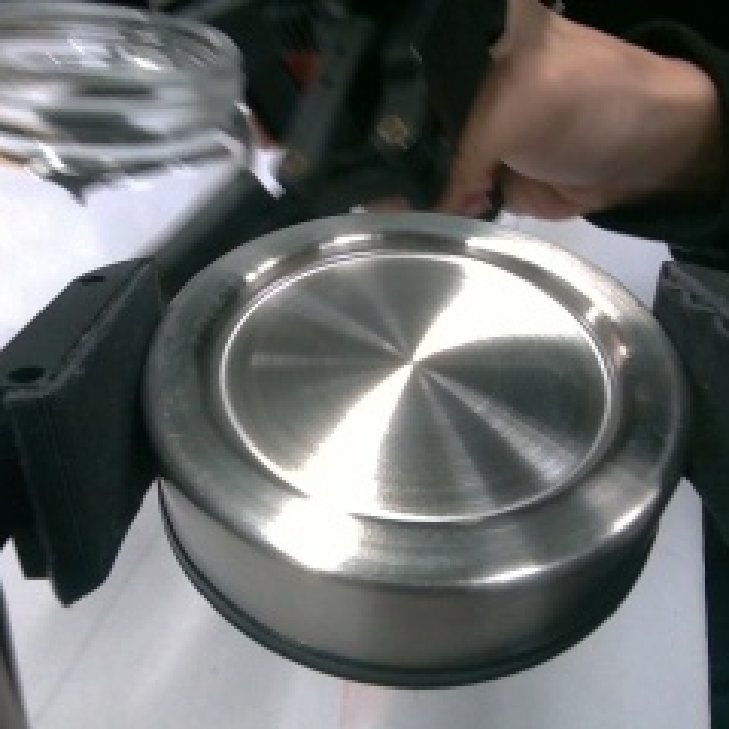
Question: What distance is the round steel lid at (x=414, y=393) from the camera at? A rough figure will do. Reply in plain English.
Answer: The range from the camera to the round steel lid at (x=414, y=393) is 0.09 m.

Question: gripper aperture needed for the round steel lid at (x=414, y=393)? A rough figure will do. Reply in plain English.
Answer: The round steel lid at (x=414, y=393) is approximately 0.07 m in width.

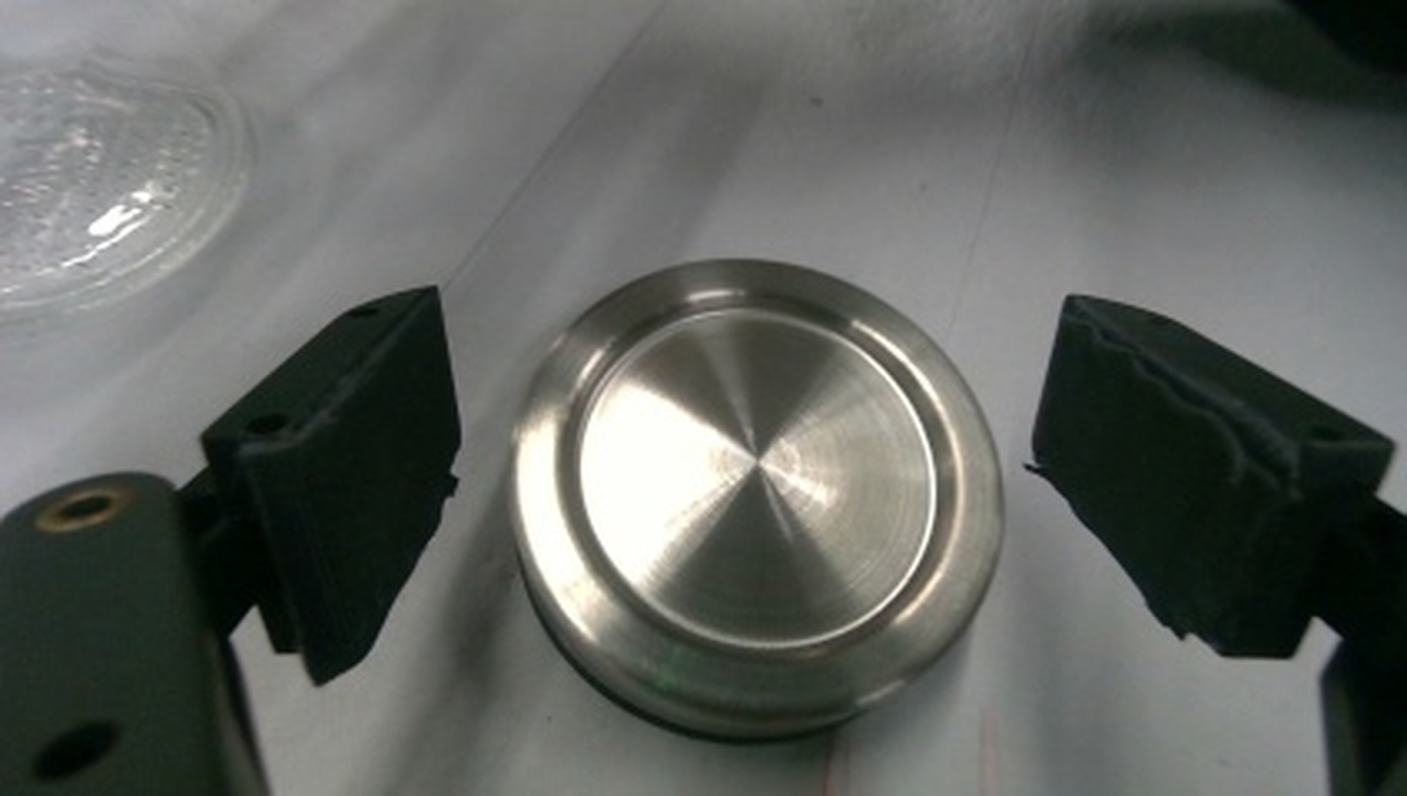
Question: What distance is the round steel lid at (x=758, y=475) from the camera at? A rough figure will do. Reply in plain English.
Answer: The range from the camera to the round steel lid at (x=758, y=475) is 0.10 m.

